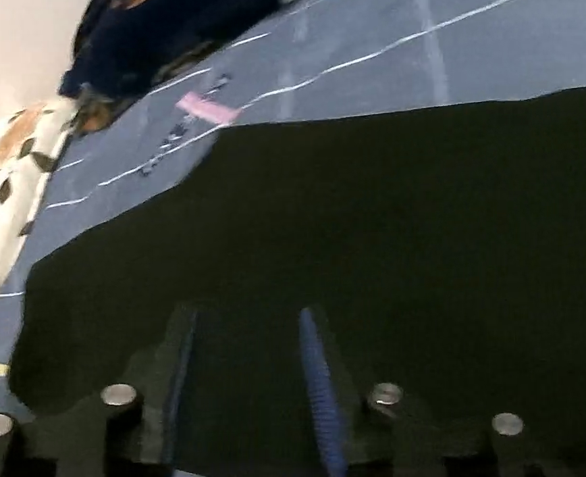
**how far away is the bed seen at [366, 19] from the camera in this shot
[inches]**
12.0 inches

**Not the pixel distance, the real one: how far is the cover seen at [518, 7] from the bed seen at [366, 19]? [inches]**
5.1 inches

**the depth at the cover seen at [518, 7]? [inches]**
8.4 inches

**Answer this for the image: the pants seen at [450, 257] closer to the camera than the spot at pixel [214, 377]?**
Yes

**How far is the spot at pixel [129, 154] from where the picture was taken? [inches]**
18.7 inches

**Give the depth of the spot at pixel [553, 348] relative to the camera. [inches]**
5.1 inches

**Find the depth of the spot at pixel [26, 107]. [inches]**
31.2 inches

